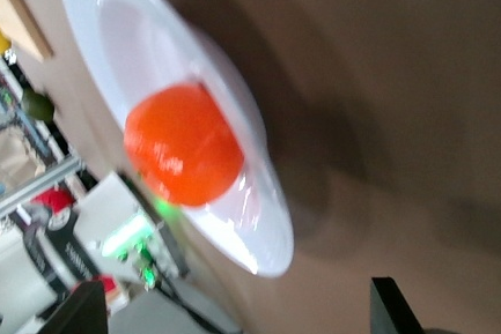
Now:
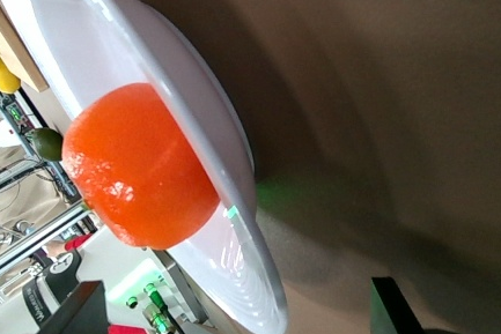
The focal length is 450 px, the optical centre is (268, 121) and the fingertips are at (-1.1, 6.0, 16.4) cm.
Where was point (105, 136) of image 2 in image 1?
[163, 123]
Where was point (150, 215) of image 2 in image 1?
[193, 183]
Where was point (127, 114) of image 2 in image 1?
[181, 106]
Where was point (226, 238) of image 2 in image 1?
[242, 201]
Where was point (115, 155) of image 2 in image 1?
[170, 138]
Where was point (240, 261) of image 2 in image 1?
[256, 219]
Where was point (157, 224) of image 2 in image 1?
[197, 190]
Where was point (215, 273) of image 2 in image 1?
[231, 228]
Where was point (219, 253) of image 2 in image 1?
[234, 213]
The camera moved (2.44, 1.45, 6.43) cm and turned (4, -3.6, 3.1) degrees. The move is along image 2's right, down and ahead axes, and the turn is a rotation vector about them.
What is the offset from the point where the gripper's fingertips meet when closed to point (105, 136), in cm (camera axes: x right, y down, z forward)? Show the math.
In image 1: (163, 123)
Lens distortion: small
Corrected for the turn = (163, 123) rotated by (-4, 3.6, -3.1) degrees = (193, 159)
Disparity in x = 193 - 105 = 88 px
Pixels from centre = 193 - 268 = -75 px
Depth = (focal length · move right - pixels from centre · move ahead) / disparity = (450 · 2.44 - (-75) · 6.43) / 88 = (1098 - (-482.25)) / 88 = 1580.25 / 88 = 18.0 cm
Right of the camera = (x - centre x) · depth / focal length = (105 - 268) · 18.0 / 450 = -6.5 cm
Down from the camera = (y - centre y) · depth / focal length = (136 - 121) · 18.0 / 450 = 0.6 cm
From the fingertips = (right, down, depth) - fingertips = (-6.5, 0.6, 18.0) - (-1.1, 6.0, 16.4) = (-5.4, -5.4, 1.6) cm
Would the fingertips close on that exact spot? no
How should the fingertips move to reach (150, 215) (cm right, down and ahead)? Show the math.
In image 1: (193, 183)
Lens distortion: small
Corrected for the turn = (193, 183) rotated by (-4, 3.6, -3.1) degrees = (225, 218)
Disparity in x = 225 - 150 = 75 px
Pixels from centre = 225 - 268 = -43 px
Depth = (focal length · move right - pixels from centre · move ahead) / disparity = (450 · 2.44 - (-43) · 6.43) / 75 = (1098 - (-276.49)) / 75 = 1374.49 / 75 = 18.3 cm
Right of the camera = (x - centre x) · depth / focal length = (150 - 268) · 18.3 / 450 = -4.8 cm
Down from the camera = (y - centre y) · depth / focal length = (215 - 121) · 18.3 / 450 = 3.8 cm
From the fingertips = (right, down, depth) - fingertips = (-4.8, 3.8, 18.3) - (-1.1, 6.0, 16.4) = (-3.7, -2.2, 1.9) cm
Would the fingertips close on that exact spot? no
